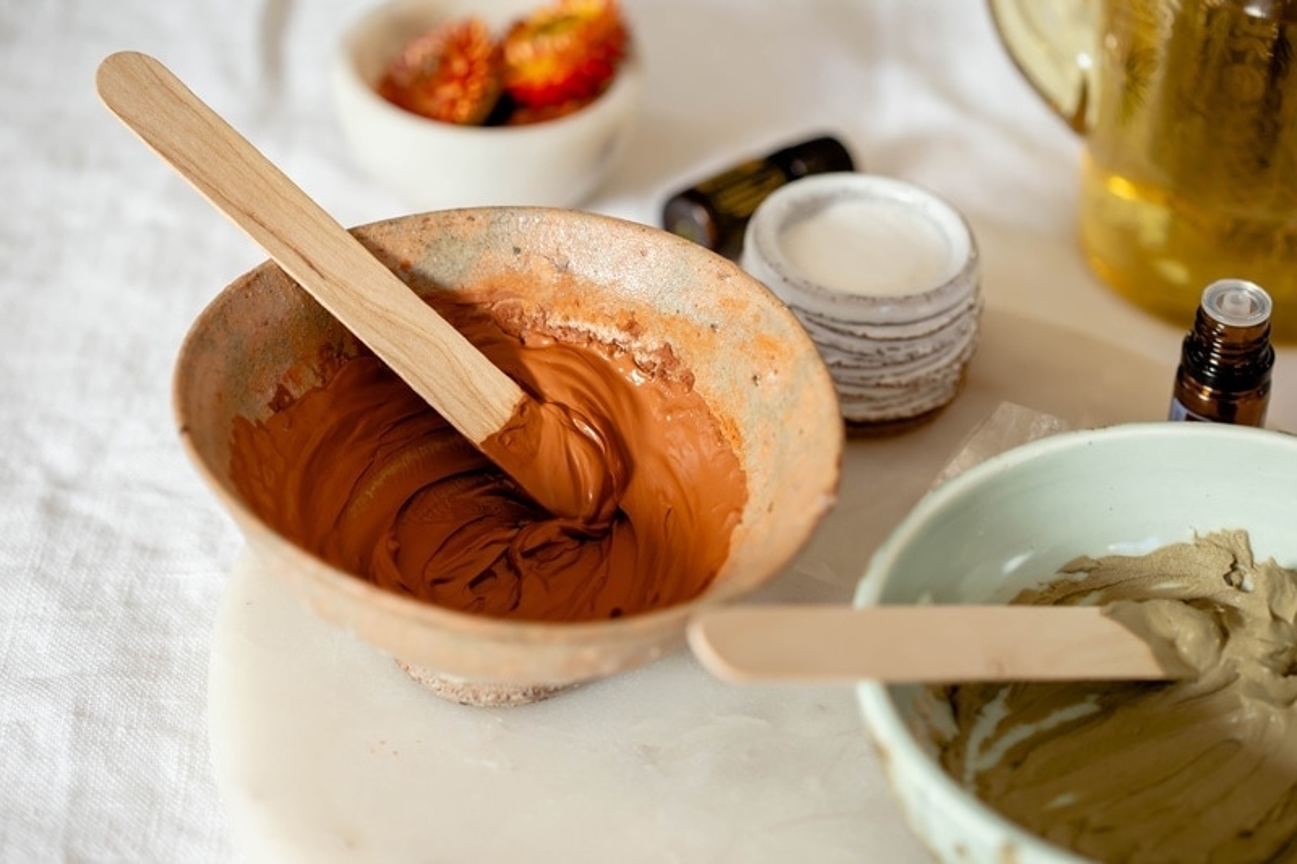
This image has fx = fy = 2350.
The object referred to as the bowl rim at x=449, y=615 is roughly 116 millimetres long.
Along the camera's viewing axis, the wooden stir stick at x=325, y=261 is 482 millimetres out.
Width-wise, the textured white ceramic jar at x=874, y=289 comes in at 62 millimetres.
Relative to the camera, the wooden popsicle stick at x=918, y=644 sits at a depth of 424 millimetres.
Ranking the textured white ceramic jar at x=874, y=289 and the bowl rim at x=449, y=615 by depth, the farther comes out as the textured white ceramic jar.
